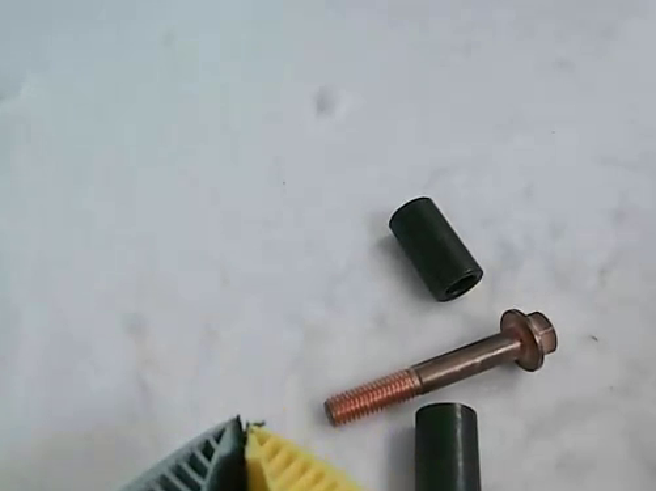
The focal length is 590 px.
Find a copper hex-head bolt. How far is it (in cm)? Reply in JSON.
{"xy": [525, 338], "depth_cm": 18.3}
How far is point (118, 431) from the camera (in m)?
0.180
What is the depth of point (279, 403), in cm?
18.5
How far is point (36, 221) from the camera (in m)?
0.218
